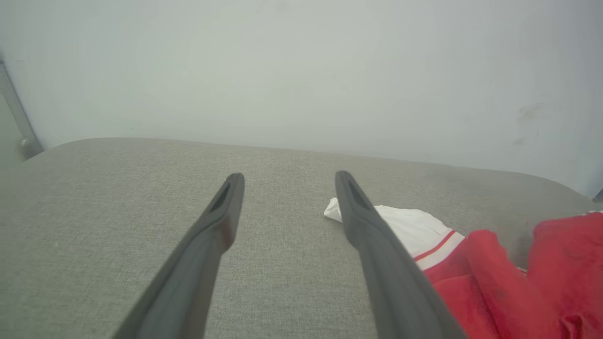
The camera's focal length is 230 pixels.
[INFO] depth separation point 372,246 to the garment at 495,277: 4.1 in
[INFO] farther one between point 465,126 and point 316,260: Point 465,126
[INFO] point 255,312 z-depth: 7.3 in
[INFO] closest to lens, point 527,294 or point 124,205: Point 527,294
